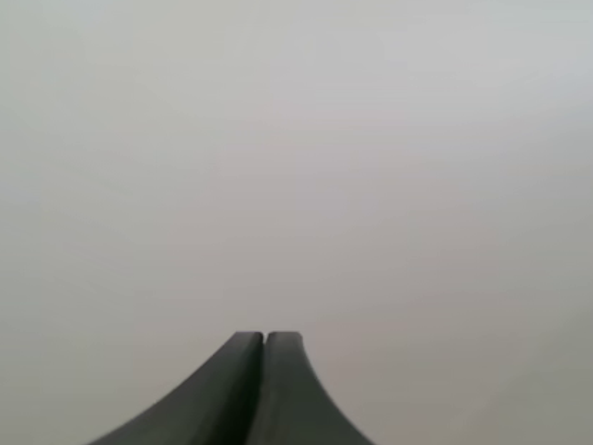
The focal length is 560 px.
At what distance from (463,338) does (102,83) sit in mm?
474

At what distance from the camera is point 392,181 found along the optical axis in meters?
0.600

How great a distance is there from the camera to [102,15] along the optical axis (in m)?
0.601

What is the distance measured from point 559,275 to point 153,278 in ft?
1.446

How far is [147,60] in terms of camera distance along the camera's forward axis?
1.962 ft

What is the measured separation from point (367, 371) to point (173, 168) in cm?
29.9

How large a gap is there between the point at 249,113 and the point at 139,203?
0.492 ft

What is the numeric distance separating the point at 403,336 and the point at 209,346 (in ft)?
0.678

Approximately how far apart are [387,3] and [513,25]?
14.4cm

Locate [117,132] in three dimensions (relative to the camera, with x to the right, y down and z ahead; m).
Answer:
(-0.188, -0.095, 0.595)

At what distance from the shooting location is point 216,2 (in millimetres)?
601

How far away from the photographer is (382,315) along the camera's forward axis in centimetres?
59.8

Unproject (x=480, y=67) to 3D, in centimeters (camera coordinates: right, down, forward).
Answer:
(20.5, -17.2, 60.6)

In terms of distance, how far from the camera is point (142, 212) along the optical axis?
593 millimetres

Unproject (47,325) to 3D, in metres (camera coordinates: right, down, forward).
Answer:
(-0.256, 0.106, 0.589)

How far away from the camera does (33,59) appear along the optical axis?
0.598 meters

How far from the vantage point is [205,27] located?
1.968 feet

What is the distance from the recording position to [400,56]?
0.603 meters
